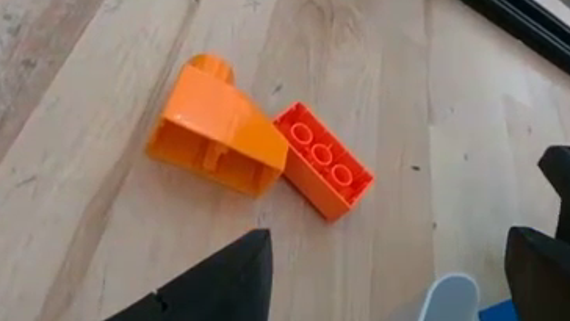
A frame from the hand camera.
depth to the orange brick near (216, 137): 24 cm
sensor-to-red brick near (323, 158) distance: 29 cm
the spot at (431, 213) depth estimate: 33 cm
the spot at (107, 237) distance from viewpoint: 23 cm
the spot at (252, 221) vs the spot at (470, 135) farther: the spot at (470, 135)
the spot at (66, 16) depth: 27 cm
